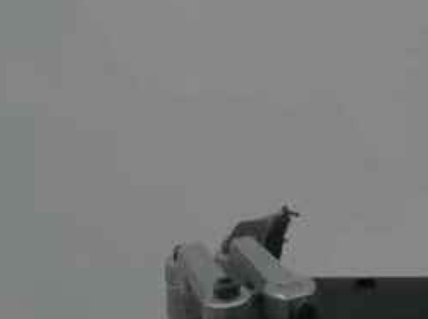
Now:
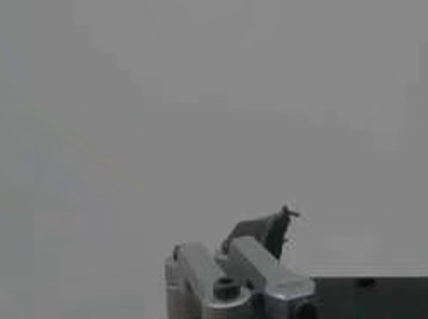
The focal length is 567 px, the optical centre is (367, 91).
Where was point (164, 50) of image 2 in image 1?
[152, 38]
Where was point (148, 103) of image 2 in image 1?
[136, 90]
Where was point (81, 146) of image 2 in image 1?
[69, 132]
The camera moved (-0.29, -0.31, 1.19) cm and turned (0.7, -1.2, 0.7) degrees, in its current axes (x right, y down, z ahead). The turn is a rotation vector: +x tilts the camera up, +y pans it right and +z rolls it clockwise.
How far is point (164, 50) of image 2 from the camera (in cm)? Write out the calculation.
In image 1: (152, 38)
Lens distortion: small
With the camera's turn undone = (152, 38) rotated by (-0.7, 1.2, -0.7) degrees = (165, 48)
Parallax in y = 48 - 50 = -2 px, too small to triangulate
Depth by eye ≈ 58.5 cm
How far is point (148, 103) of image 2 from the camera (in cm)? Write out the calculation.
In image 1: (136, 90)
Lens distortion: small
With the camera's turn undone = (136, 90) rotated by (-0.7, 1.2, -0.7) degrees = (150, 100)
Parallax in y = 100 - 103 = -3 px, too small to triangulate
Depth by eye ≈ 58.4 cm
